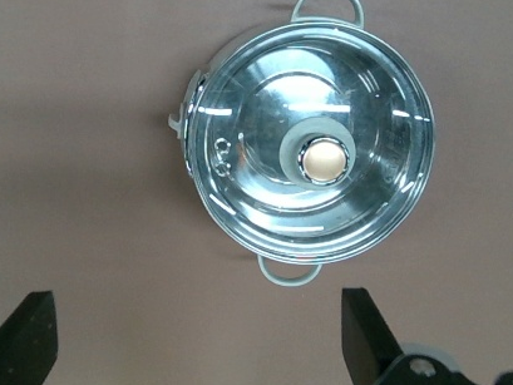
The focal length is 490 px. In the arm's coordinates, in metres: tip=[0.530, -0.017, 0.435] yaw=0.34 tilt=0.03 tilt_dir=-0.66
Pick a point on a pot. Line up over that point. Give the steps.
Pot: at (305, 126)
Where the gripper would land: (211, 135)
Offset right in the picture ~ 0.084 m
Offset up in the picture ~ 0.015 m
Picture right, in the arm's axes = (cos(yaw), sin(yaw)) = (cos(0.34), sin(0.34)) = (0.943, 0.333)
Picture up, in the arm's axes = (-sin(yaw), cos(yaw)) = (-0.333, 0.943)
Move = offset right * picture right + offset up * picture up = 0.084 * (0.943, 0.333) + 0.015 * (-0.333, 0.943) = (0.074, 0.042) m
New position = tip + move = (0.530, -0.017) + (0.074, 0.042) = (0.604, 0.025) m
Distance to move = sqrt(0.074**2 + 0.042**2) = 0.085 m
Lined up before the move (within 0.02 m)? 0.085 >= 0.02, so no
